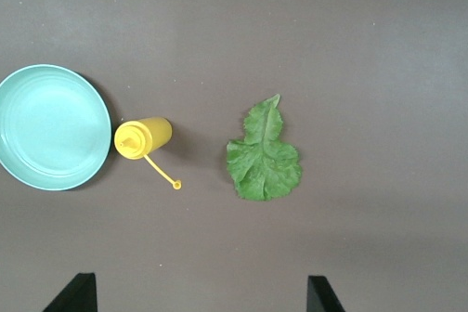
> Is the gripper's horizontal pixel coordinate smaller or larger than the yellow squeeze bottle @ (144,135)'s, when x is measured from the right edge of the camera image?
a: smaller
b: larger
a: smaller
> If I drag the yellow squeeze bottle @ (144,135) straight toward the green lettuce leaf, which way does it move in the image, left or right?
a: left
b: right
b: right
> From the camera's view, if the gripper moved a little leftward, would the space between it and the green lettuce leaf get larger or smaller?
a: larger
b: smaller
a: larger
